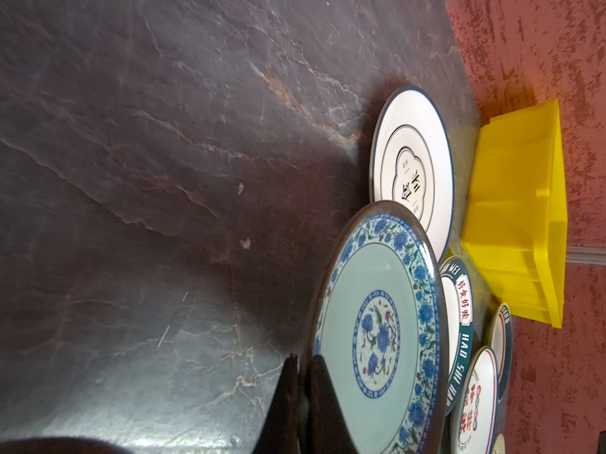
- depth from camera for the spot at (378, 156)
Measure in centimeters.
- 21.8 cm.
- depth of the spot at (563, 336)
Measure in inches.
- 27.3 in.
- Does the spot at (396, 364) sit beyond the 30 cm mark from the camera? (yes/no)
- No.
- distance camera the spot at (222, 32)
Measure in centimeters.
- 13.5 cm.
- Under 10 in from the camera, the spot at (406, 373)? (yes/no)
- Yes.
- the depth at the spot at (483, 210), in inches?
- 15.1 in.
